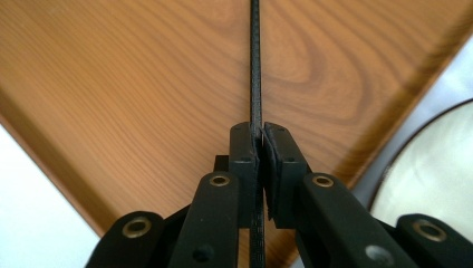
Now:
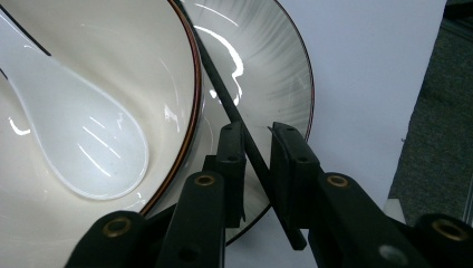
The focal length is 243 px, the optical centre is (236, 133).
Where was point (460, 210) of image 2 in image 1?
out of view
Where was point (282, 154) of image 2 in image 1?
on the gripper
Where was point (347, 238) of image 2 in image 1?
on the gripper
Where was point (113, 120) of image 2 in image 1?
out of view
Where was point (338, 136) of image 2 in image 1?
out of view
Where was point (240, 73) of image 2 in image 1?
out of view
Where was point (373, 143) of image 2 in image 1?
out of view
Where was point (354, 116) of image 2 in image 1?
out of view
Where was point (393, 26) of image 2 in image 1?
out of view
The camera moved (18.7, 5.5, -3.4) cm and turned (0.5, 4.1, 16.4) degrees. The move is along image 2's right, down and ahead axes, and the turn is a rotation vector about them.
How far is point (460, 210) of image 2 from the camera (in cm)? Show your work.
Same point in image 1: out of view, so can't triangulate
Depth ≈ 77.4 cm
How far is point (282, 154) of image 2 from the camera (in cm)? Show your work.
Same point in image 1: it moves with the camera, so can't triangulate
Depth ≈ 8.3 cm
